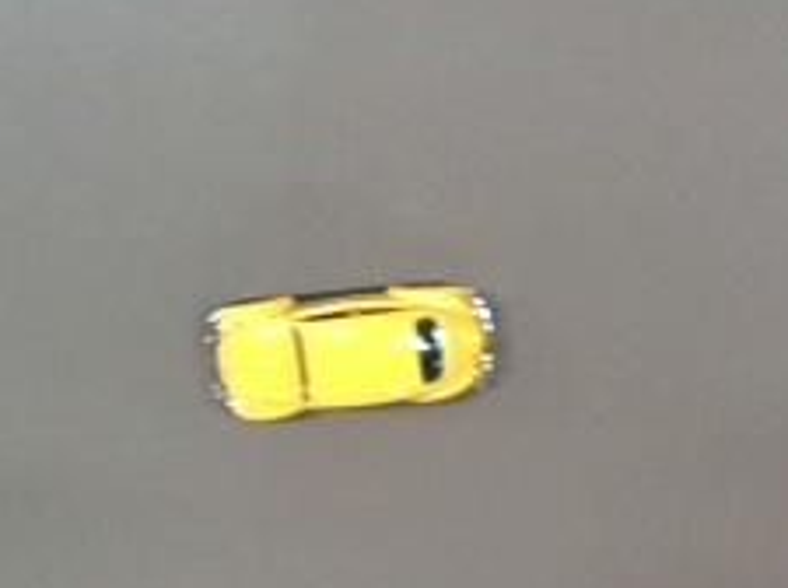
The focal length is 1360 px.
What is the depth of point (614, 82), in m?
0.534
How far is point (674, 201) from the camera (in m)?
0.543
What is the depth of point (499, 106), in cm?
53.6
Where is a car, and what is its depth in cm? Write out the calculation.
Position in the image: (302, 351)
Edges: (210, 364), (492, 334)
Size in pixels = sqrt((492 - 210)^2 + (364 - 334)^2) = 284 px
Actual size: about 11.2 cm
Distance = focal length * actual size / size in pixels = 1360 * 11.2 / 284 = 53.6 cm
